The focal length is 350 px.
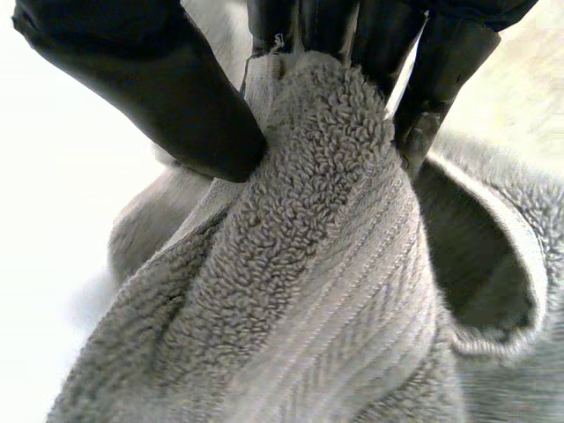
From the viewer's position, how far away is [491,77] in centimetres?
70.5

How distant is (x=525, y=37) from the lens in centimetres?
66.7

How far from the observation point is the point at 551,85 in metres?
0.621

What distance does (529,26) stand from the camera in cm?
66.5
